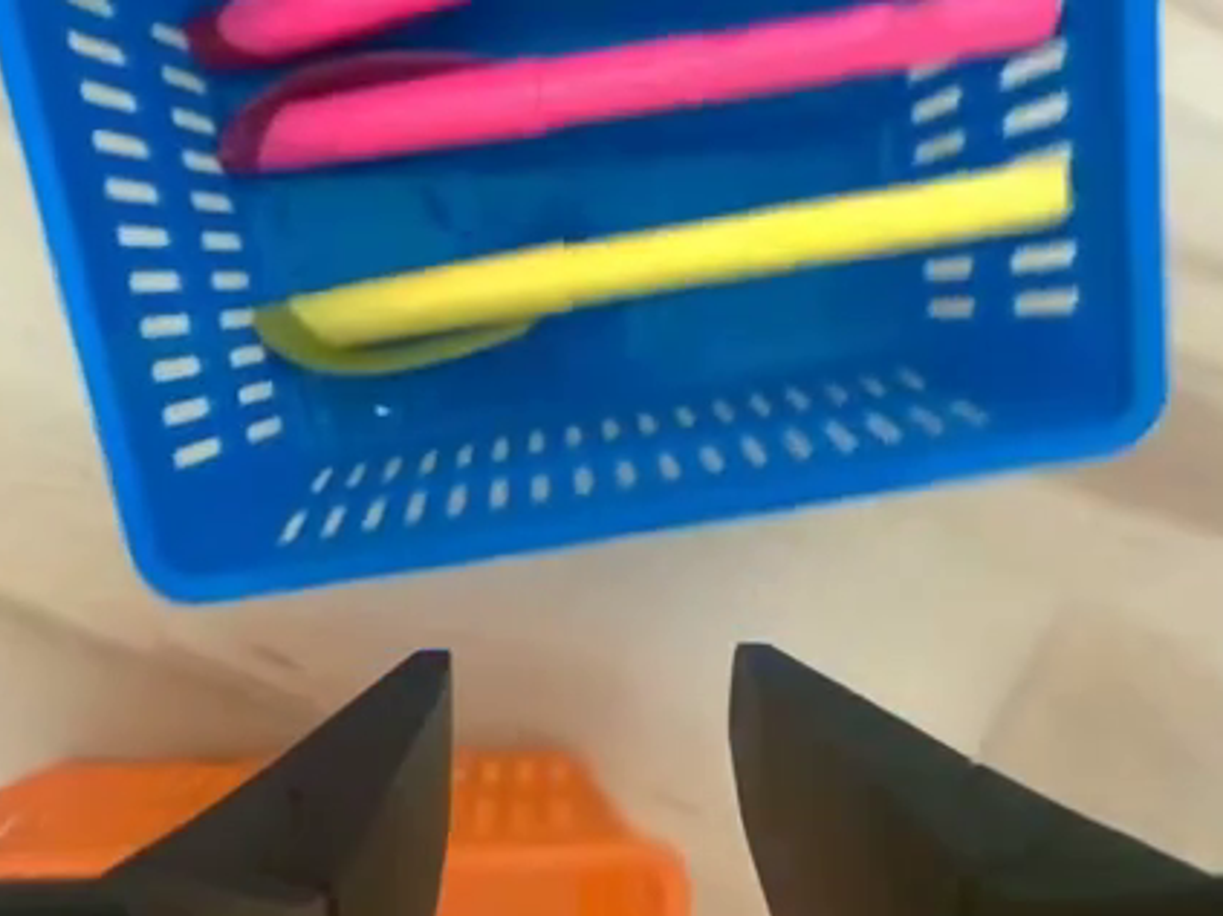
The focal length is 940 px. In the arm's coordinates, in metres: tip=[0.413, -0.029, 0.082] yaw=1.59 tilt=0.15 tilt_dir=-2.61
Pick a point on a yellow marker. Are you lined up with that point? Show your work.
Yellow marker: pixel (692, 258)
Where the gripper would land: (599, 516)
Gap right in the image ≈ 0.013 m
Gap up in the image ≈ 0.050 m
Image right, in the arm's axes = (cos(yaw), sin(yaw)) = (cos(1.59), sin(1.59)) = (-0.019, 1.000)
Image up, in the arm's axes = (-sin(yaw), cos(yaw)) = (-1.000, -0.019)
Move = gap right * image right + gap up * image up = 0.013 * (-0.019, 1.000) + 0.050 * (-1.000, -0.019) = (-0.050, 0.012) m
Target = tip + move = (0.413, -0.029) + (-0.050, 0.012) = (0.363, -0.017) m
Distance to move = sqrt((-0.050)^2 + 0.012^2) = 0.051 m
Lined up (within 0.02 m)? 0.051 >= 0.02, so no
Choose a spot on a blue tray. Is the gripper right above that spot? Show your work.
Blue tray: pixel (605, 371)
Where the gripper would land: (599, 516)
Gap right in the image ≈ 0.001 m
Gap up in the image ≈ 0.030 m
Image right, in the arm's axes = (cos(yaw), sin(yaw)) = (cos(1.59), sin(1.59)) = (-0.019, 1.000)
Image up, in the arm's axes = (-sin(yaw), cos(yaw)) = (-1.000, -0.019)
Move = gap right * image right + gap up * image up = 0.001 * (-0.019, 1.000) + 0.030 * (-1.000, -0.019) = (-0.030, 0.000) m
Target = tip + move = (0.413, -0.029) + (-0.030, 0.000) = (0.383, -0.029) m
Distance to move = sqrt((-0.030)^2 + 0.000^2) = 0.030 m
Lined up (within 0.02 m)? 0.030 >= 0.02, so no
